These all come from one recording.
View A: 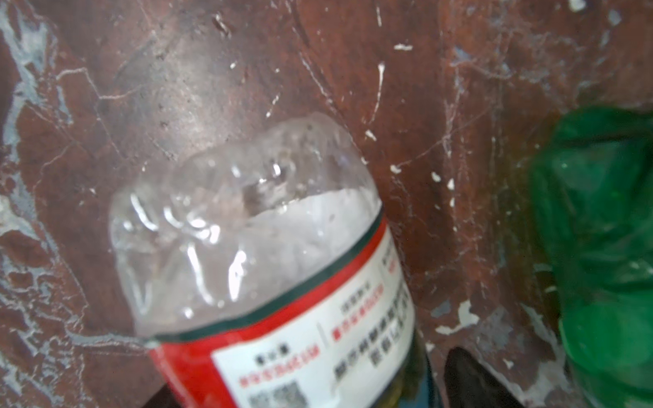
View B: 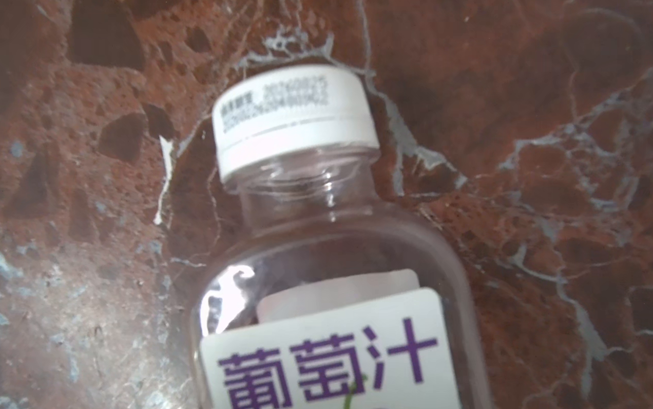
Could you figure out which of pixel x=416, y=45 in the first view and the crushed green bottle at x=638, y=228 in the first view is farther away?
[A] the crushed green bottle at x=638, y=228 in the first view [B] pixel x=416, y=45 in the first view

[B]

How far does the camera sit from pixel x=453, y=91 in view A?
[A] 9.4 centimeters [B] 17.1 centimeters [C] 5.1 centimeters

[A]

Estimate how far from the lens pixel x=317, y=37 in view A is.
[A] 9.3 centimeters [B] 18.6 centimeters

[A]

